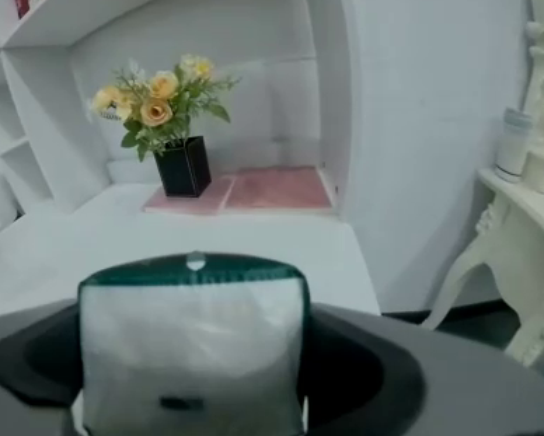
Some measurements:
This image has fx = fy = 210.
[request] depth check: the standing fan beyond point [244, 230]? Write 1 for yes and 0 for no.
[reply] I don't see any standing fan in this image.
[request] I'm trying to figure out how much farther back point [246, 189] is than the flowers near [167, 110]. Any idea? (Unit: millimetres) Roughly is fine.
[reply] The gap is 231 mm.
